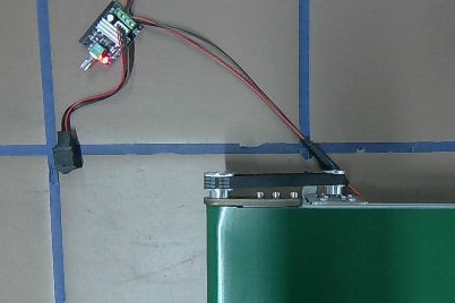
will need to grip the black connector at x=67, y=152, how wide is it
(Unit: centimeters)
2.4
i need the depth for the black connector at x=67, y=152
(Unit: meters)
0.480
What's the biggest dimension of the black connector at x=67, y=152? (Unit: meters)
0.039
